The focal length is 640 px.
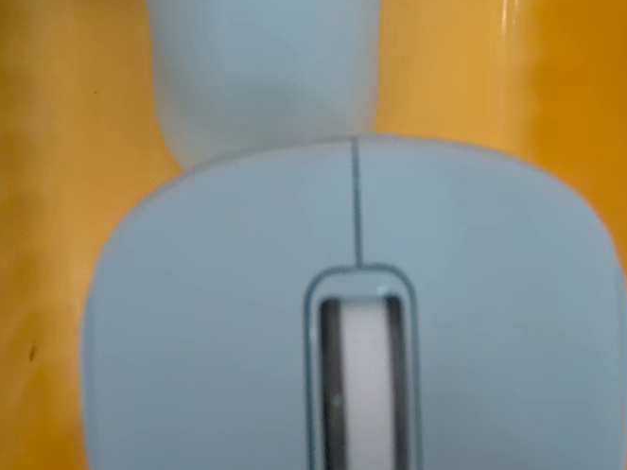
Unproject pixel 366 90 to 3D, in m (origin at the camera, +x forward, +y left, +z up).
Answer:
(0.158, -0.014, 0.035)

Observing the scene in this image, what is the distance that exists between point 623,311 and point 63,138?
15.3cm

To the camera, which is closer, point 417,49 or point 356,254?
point 356,254

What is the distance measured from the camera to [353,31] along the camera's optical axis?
147 millimetres

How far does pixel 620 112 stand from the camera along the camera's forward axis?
0.468ft

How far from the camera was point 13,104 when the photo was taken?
16.6cm

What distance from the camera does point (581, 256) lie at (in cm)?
5.9

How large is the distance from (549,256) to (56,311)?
0.158m

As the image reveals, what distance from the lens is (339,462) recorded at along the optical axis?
0.061m

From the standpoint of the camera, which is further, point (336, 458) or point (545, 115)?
point (545, 115)

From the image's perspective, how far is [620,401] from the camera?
62 millimetres

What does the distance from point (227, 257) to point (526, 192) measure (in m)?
0.029

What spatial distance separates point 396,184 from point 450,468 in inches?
1.01

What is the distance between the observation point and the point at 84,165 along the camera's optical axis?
0.178 m

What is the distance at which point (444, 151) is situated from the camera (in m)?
0.058

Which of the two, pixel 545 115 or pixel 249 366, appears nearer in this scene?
pixel 249 366

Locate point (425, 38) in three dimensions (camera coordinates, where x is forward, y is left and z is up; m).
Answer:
(0.174, -0.032, 0.052)

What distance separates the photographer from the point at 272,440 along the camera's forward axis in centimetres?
6.2

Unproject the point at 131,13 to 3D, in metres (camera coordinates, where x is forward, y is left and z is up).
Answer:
(0.168, 0.047, 0.055)
